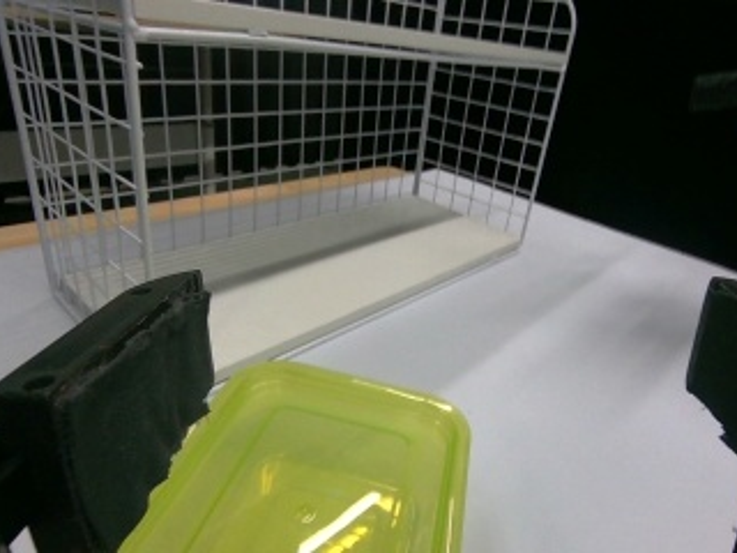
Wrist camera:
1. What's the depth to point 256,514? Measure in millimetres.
approximately 185 millimetres
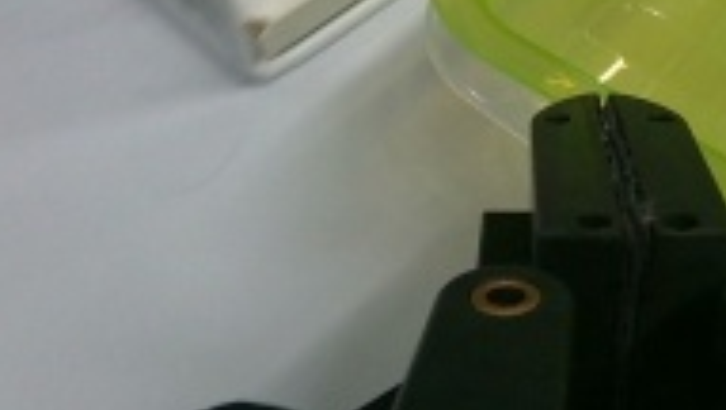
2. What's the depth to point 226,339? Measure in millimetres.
approximately 152 millimetres
